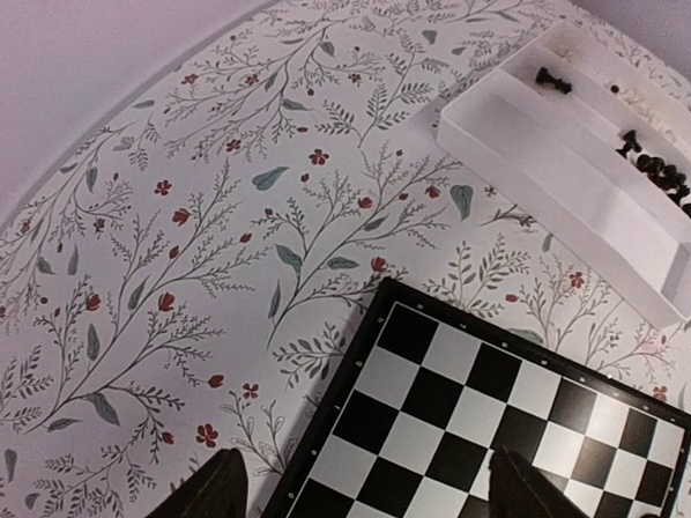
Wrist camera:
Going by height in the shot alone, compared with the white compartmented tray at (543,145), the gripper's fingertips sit lower.
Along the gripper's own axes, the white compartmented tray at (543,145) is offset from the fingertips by 165 mm to the right, 52 mm up and 289 mm forward.
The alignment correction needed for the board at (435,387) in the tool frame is 43 mm to the right and 82 mm down.
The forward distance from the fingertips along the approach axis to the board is 123 mm.
